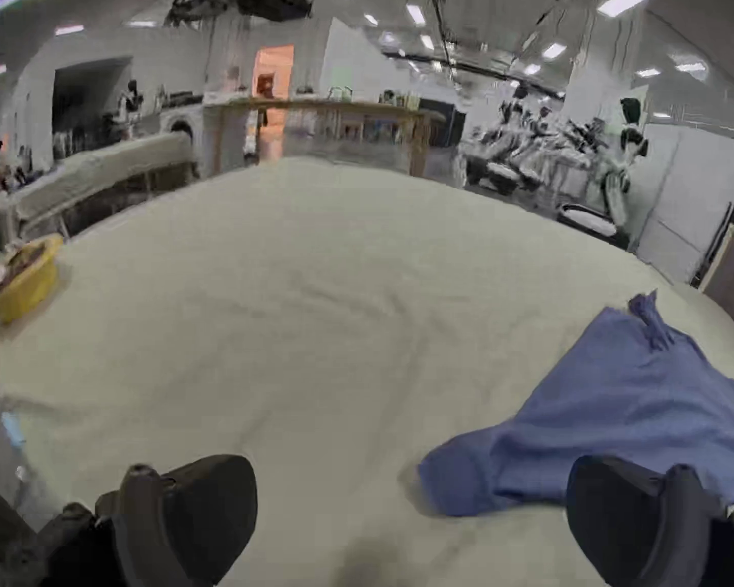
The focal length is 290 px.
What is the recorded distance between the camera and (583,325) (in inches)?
13.22

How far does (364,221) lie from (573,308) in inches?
15.89

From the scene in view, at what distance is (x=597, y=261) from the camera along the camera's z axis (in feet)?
1.977

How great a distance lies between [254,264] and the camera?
380 mm

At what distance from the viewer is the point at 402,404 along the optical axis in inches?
8.51

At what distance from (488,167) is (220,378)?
379.0 cm

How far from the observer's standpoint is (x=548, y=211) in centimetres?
309.4

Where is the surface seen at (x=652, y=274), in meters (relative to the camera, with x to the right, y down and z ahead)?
(0.965, -0.096, 0.660)

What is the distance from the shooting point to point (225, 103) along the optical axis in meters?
1.740

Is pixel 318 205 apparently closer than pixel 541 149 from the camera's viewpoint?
Yes

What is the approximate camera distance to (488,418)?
0.677 ft

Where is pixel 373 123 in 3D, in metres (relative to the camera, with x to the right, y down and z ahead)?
(0.013, -3.833, 5.865)

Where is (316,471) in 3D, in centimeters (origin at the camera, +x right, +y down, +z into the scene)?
(-3.7, 11.5, 16.6)

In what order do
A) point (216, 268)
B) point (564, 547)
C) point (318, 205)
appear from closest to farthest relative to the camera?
1. point (564, 547)
2. point (216, 268)
3. point (318, 205)

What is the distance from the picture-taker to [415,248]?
1.537ft

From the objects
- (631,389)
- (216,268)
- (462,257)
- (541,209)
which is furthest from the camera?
(541,209)

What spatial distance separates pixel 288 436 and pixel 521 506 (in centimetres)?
17.4

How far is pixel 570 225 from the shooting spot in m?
2.050

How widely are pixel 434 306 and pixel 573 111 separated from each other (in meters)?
6.173

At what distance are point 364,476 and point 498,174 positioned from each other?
150.24 inches

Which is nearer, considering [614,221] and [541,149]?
[614,221]

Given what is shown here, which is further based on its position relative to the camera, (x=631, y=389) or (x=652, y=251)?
(x=652, y=251)

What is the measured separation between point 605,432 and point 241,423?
1.025ft
